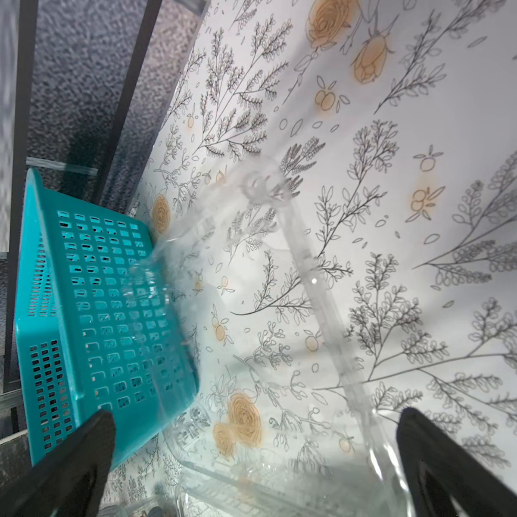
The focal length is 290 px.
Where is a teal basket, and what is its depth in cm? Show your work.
Location: (97, 340)
Edges: (86, 201), (119, 464)
Apparent span = sqrt((119 - 86)**2 + (464 - 201)**2) = 265 px
Real span ~ 20.7 cm
Depth = focal length * real span / apparent span = 290 * 20.7 / 265 = 22.7 cm
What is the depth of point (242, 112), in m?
0.209
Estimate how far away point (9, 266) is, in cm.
43.3
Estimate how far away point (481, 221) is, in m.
0.116
